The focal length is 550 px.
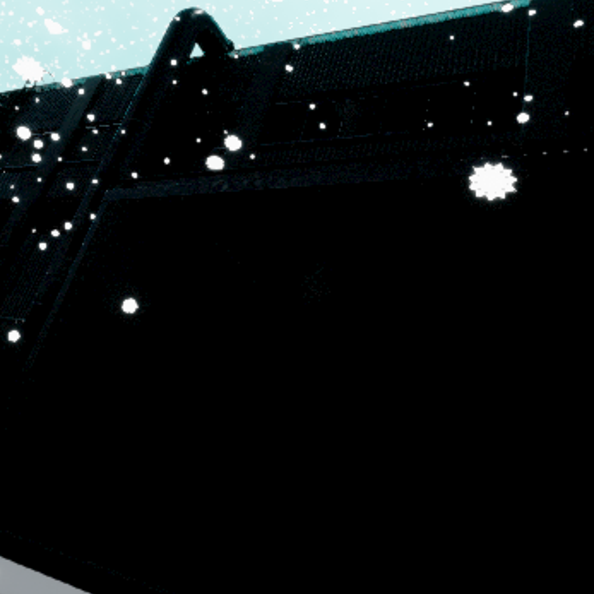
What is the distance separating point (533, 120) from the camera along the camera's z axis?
11.9 m

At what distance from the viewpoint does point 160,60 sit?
52.7ft

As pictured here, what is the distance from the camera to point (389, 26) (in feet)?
50.3

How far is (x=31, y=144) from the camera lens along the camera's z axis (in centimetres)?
2070

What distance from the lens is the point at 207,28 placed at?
17581mm

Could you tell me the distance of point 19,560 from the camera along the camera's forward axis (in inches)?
134

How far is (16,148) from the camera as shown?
2098 cm

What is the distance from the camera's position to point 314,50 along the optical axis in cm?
1639

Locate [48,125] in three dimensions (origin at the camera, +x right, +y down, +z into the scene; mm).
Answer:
(-9501, -6736, 20602)

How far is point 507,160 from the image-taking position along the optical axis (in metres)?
3.15
